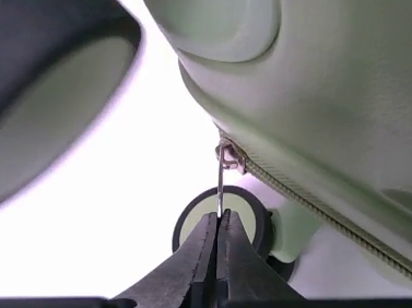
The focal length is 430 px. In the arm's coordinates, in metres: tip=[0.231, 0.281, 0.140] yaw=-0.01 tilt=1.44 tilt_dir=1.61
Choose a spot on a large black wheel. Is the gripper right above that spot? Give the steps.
Large black wheel: at (15, 93)
Spot straight below the gripper: (225, 216)
Gap right in the image ≈ 0.001 m
Gap up in the image ≈ -0.019 m (measured parallel to the ground, though from here the point appears above the landing spot)
Image right, in the arm's axes = (cos(yaw), sin(yaw)) = (cos(-0.01), sin(-0.01)) = (1.000, -0.010)
Image up, in the arm's axes = (-sin(yaw), cos(yaw)) = (0.010, 1.000)
Move = gap right * image right + gap up * image up = 0.001 * (1.000, -0.010) + (-0.019) * (0.010, 1.000) = (0.001, -0.019) m
Goal = tip + move = (0.231, 0.281) + (0.001, -0.019) = (0.232, 0.262) m
Length of the move = sqrt(0.001^2 + (-0.019)^2) = 0.019 m
Lined up (within 0.02 m)? 0.019 < 0.02, so yes
